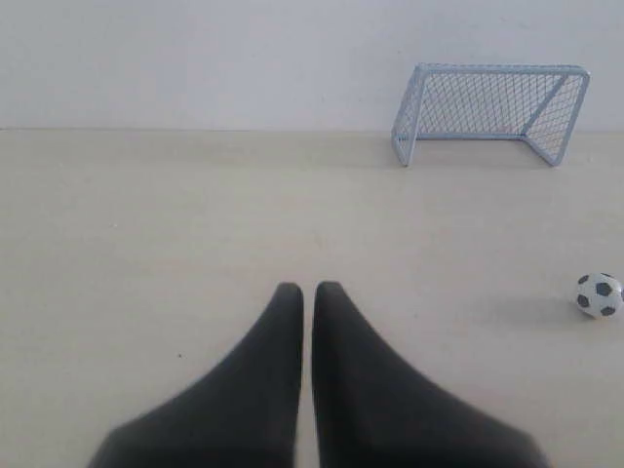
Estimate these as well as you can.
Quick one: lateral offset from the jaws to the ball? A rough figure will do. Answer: Right 9 inches
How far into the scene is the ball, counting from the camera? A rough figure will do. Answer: 15 inches
